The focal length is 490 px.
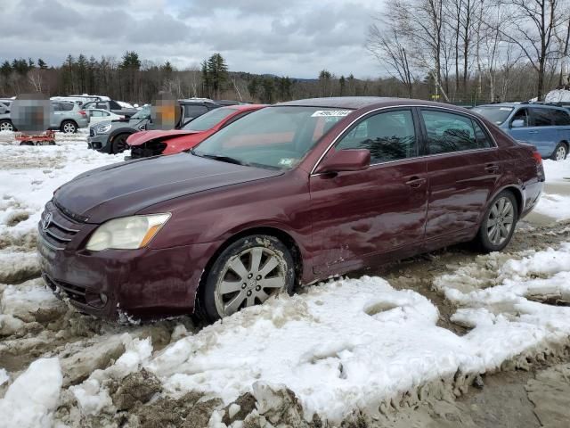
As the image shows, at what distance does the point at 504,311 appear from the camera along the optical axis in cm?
357

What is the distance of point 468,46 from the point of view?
1064 inches

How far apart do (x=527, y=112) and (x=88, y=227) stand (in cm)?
1309

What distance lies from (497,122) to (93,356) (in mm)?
12411

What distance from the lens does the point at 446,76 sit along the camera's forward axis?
28484 millimetres

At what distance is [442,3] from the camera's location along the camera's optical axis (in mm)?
26125

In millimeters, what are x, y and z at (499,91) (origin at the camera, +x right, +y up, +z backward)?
(18707, 10696, -42469)

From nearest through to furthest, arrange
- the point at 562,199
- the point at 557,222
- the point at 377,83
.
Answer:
1. the point at 557,222
2. the point at 562,199
3. the point at 377,83

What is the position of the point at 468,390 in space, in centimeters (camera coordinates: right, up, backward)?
(103, -99, -272)

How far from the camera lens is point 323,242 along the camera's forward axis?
3520mm

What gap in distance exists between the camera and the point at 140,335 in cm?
303

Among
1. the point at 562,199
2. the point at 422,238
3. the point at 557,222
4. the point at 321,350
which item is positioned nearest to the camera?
the point at 321,350

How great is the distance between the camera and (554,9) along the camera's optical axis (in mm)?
21422

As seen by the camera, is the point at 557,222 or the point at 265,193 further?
the point at 557,222

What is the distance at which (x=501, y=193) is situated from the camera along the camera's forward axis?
16.1ft

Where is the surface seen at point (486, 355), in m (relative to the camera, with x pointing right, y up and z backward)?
(1.22, -0.85, -2.93)

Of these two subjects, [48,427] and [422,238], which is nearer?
[48,427]

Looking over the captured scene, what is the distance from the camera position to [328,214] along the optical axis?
3.52 m

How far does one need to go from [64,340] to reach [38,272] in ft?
4.50

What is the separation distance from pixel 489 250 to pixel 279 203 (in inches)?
107

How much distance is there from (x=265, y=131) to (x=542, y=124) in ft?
38.9

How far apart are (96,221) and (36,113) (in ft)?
36.1

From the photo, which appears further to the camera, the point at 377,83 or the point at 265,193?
the point at 377,83
